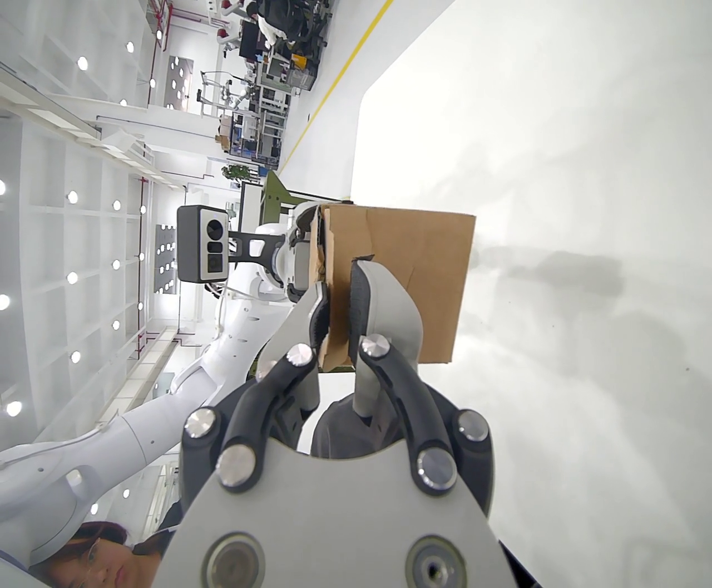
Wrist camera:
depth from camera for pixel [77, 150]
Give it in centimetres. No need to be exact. 335 centimetres
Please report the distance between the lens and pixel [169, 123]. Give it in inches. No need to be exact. 137 inches
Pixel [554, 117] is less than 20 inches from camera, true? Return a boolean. True
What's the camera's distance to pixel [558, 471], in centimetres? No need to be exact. 19 centimetres
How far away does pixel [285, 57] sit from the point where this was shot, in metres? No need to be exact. 2.69 metres
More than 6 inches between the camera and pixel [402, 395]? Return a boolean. False
